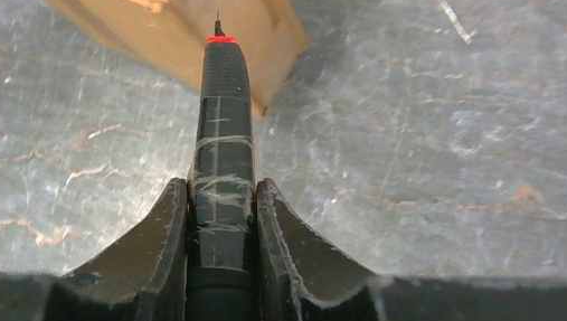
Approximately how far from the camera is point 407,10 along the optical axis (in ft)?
1.433

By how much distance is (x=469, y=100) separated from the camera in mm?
424

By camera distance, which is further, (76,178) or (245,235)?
(76,178)

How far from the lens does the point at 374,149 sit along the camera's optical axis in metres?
0.422

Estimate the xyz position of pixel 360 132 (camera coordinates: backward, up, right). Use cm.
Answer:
(-42.5, 2.4, 6.5)

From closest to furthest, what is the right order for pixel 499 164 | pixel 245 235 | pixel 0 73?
pixel 245 235 < pixel 499 164 < pixel 0 73

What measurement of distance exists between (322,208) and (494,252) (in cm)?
13.8

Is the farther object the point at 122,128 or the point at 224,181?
the point at 122,128

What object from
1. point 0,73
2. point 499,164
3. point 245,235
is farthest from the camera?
point 0,73

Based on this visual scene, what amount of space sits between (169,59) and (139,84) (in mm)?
95

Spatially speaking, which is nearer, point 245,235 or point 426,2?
point 245,235

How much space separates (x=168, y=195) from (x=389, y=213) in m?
0.314

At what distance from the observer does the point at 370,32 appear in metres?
0.435

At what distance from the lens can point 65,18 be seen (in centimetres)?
45.3

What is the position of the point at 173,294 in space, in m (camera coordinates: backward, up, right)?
(-0.090, -0.025, -0.021)

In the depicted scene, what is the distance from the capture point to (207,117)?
0.144 meters

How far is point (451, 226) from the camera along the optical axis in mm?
412

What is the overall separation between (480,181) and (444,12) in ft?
0.490

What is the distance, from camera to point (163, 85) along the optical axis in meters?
0.439

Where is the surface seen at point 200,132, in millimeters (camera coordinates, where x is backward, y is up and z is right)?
(-142, 8, -25)

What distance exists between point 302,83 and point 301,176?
83mm

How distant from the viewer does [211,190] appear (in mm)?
126

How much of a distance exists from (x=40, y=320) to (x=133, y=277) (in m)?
0.040
